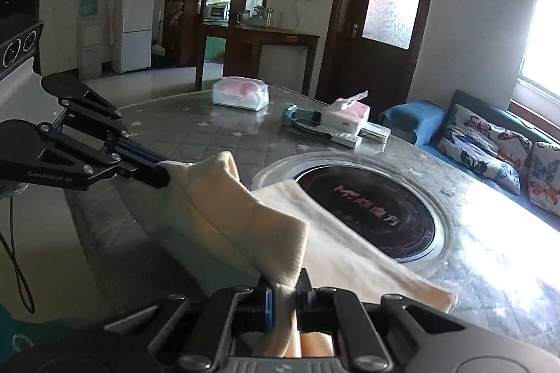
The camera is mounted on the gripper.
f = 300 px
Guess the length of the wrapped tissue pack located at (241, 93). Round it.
14 cm
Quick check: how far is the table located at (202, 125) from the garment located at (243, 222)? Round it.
49 cm
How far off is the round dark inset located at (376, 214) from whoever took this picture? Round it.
43 cm
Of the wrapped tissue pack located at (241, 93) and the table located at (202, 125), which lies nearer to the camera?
The table
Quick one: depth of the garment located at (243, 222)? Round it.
16 cm
